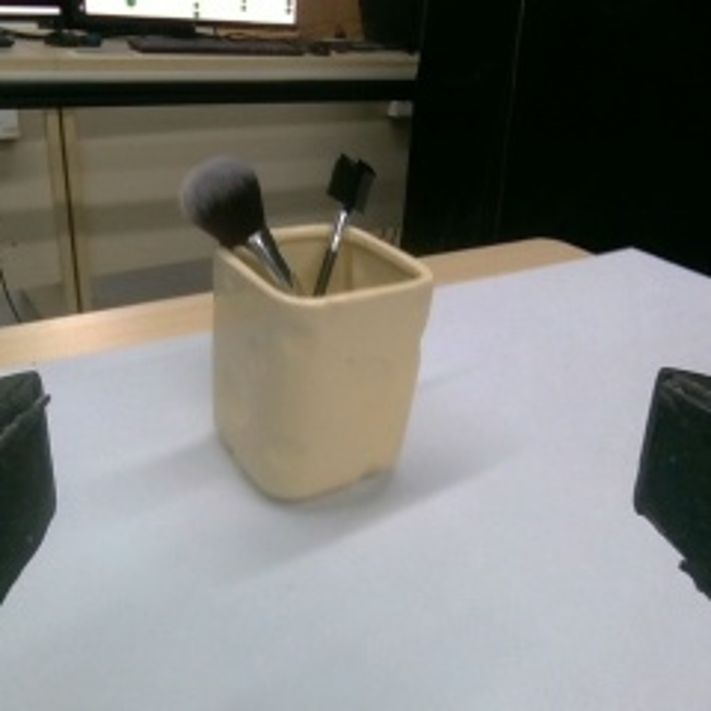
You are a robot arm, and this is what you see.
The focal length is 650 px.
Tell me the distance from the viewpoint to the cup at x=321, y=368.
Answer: Approx. 26.5 centimetres.
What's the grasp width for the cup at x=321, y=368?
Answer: Approx. 9.7 centimetres.
